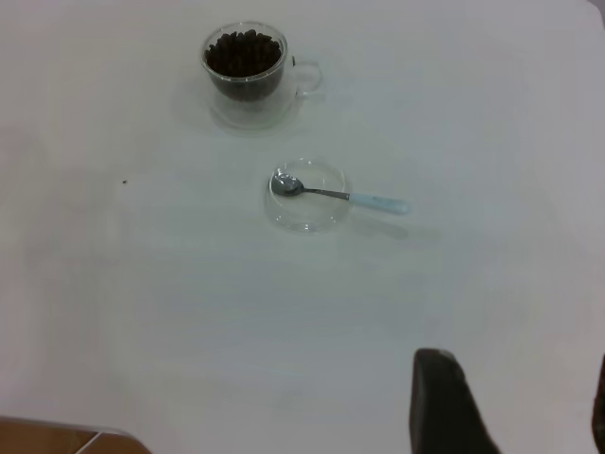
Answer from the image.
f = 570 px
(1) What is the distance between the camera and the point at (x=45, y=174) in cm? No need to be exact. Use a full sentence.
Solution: Seen from the camera, the point at (x=45, y=174) lies at a depth of 60 cm.
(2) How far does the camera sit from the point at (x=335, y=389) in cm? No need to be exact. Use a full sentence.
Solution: By my estimate, the point at (x=335, y=389) is 47 cm from the camera.
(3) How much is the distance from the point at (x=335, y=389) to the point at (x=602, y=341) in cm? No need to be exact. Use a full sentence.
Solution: The real-world distance between the point at (x=335, y=389) and the point at (x=602, y=341) is approximately 23 cm.
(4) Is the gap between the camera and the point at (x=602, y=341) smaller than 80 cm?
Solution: Yes
